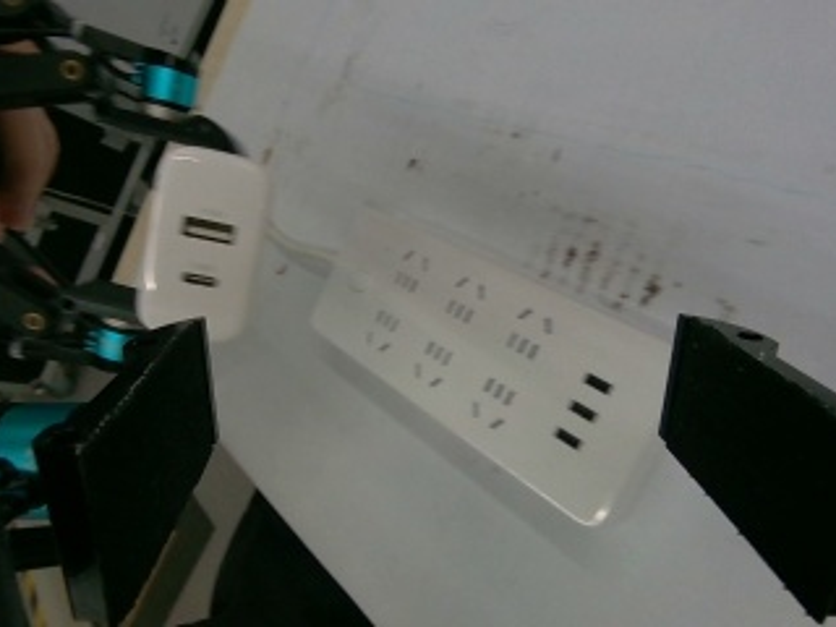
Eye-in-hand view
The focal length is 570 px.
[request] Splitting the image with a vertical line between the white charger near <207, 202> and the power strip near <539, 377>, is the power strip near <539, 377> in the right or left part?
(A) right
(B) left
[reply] A
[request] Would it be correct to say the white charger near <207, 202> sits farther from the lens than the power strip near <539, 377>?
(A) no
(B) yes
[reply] A
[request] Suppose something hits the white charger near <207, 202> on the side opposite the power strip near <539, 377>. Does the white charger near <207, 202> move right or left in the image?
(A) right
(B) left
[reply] A
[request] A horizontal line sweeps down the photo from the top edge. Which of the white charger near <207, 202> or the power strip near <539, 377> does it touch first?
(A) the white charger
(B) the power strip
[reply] A
